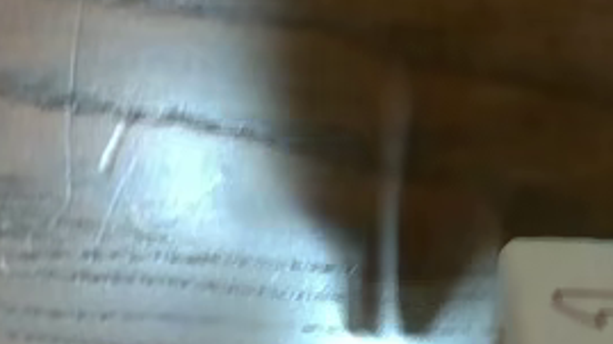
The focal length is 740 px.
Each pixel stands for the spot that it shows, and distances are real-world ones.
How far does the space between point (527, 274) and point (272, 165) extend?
0.113 ft

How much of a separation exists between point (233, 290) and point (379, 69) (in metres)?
0.038

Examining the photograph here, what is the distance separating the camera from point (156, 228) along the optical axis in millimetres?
101

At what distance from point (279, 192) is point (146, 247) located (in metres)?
0.021

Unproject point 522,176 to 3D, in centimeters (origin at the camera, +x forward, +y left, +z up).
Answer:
(9.1, -2.7, -0.1)

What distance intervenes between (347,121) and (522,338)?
0.107 feet

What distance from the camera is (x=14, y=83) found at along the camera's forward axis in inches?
3.72

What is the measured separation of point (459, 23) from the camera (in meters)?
0.083

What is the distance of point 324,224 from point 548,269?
0.095ft

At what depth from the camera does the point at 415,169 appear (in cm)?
9.2

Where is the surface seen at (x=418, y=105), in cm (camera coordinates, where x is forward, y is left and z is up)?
(8.9, -1.4, 0.8)

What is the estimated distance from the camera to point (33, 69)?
9.3 centimetres

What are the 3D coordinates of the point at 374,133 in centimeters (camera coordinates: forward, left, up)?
(9.1, -0.9, 0.5)

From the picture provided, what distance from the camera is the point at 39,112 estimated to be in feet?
0.314

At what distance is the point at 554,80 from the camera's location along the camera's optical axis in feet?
0.278

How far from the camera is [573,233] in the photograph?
0.306ft

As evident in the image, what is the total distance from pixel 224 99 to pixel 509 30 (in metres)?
0.035

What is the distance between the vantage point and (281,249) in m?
0.100
